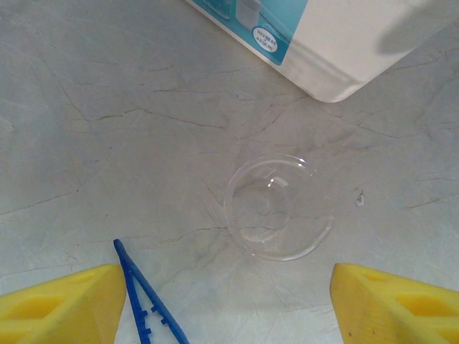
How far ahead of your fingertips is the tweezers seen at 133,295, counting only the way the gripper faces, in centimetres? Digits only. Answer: 5.1
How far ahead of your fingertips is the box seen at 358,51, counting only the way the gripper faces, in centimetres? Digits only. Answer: 7.5
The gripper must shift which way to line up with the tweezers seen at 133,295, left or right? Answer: left
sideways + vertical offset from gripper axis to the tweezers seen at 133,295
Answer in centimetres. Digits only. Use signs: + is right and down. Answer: -5.6, 6.8
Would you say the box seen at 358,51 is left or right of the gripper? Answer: right
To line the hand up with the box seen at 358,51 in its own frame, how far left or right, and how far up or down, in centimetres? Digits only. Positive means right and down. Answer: 6.2, -6.6
